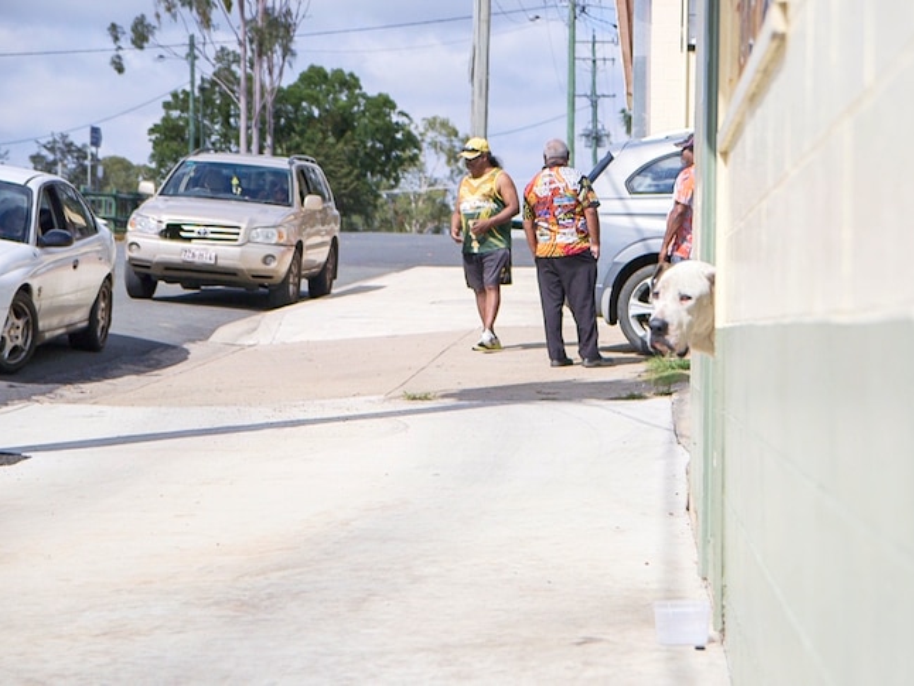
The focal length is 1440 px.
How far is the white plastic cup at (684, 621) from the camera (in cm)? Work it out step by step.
Opposite edges: (654, 623), (709, 623)
Actual size: about 16.0 cm
Size in the image = 709 - 654 = 55 px
Depth = focal length * actual size / size in the image = 1440 * 16.0 / 55 = 418.9 cm
